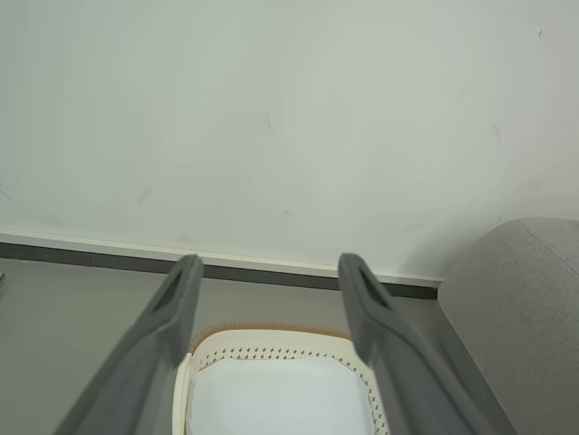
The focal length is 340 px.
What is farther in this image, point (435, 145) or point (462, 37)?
point (435, 145)

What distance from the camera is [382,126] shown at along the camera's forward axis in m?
0.628

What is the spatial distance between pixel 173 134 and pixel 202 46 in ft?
0.483

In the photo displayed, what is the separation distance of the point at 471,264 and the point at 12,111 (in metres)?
0.847

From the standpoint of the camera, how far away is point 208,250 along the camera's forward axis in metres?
0.716

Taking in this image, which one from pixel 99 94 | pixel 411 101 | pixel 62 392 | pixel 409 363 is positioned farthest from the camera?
pixel 411 101

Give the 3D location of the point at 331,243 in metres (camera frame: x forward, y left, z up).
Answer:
(0.756, -0.091, -0.059)

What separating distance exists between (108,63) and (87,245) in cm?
35.4

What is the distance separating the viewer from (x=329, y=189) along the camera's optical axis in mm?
683

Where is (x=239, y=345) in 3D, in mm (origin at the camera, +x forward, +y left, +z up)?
(500, 75, -194)

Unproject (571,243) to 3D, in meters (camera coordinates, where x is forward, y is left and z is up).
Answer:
(0.553, -0.443, -0.042)

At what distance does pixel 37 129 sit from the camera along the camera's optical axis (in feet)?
1.762

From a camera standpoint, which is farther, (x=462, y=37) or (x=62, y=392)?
(x=462, y=37)

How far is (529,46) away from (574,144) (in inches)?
9.64

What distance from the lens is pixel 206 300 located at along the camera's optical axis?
69.8cm

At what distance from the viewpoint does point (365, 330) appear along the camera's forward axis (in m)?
0.082

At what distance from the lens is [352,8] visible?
524 mm

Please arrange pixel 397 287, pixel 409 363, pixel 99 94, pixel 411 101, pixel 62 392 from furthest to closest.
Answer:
1. pixel 397 287
2. pixel 411 101
3. pixel 99 94
4. pixel 62 392
5. pixel 409 363

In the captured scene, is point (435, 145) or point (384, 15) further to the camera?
point (435, 145)

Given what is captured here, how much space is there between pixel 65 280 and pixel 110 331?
0.166 meters

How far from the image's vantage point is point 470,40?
0.573 meters

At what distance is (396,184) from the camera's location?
2.291 ft
